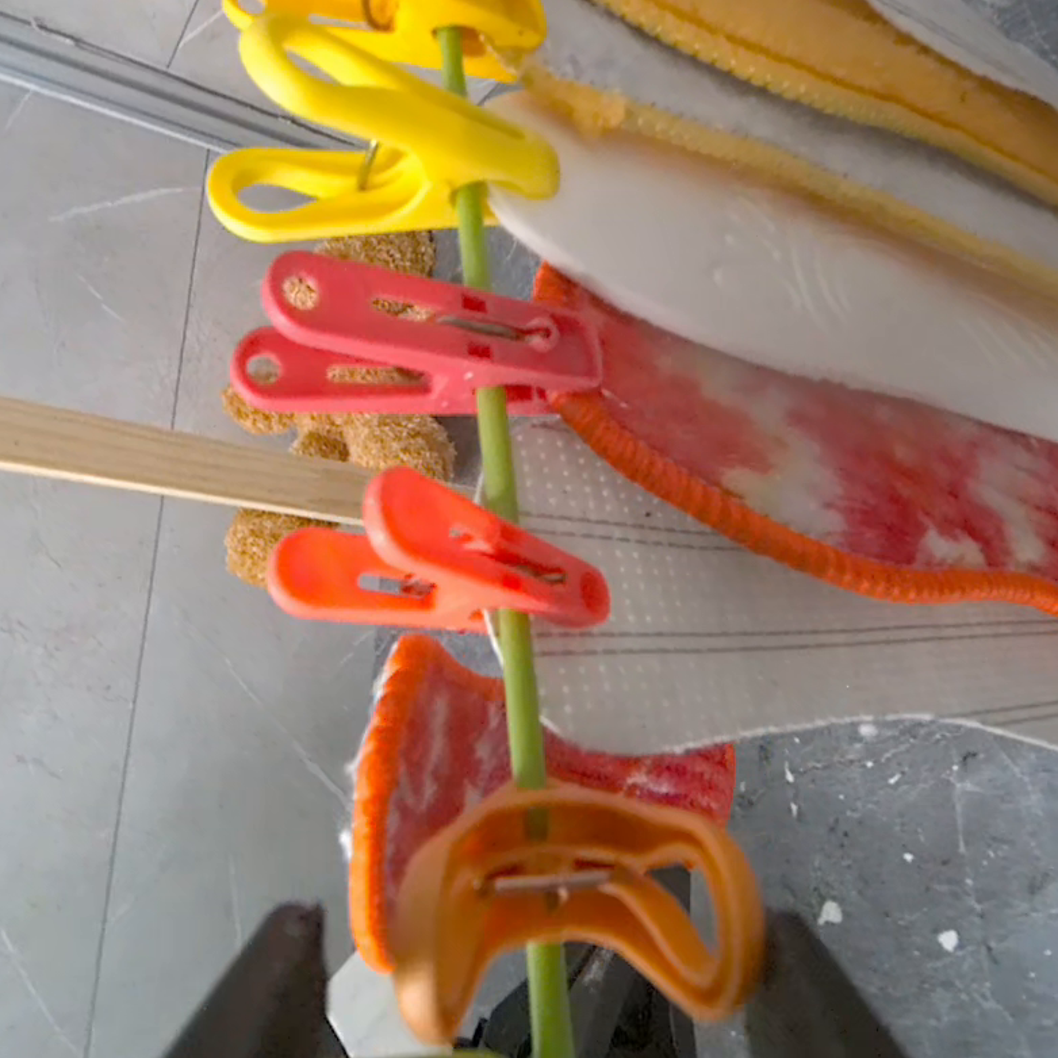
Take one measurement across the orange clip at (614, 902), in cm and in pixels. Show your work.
True size ~ 3.7 cm
Opposite edges: (394, 923), (758, 889)
Size in pixels = sqrt((758 - 394)**2 + (923 - 889)**2) = 366 px
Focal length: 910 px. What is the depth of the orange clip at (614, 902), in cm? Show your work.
Distance from the camera = focal length * true size / size in pixels = 910 * 3.7 / 366 = 9.2 cm
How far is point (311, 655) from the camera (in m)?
0.808
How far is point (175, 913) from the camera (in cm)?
71.9
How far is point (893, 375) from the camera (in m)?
0.200
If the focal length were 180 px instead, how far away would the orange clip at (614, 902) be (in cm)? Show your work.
Distance from the camera = focal length * true size / size in pixels = 180 * 3.7 / 366 = 1.8 cm
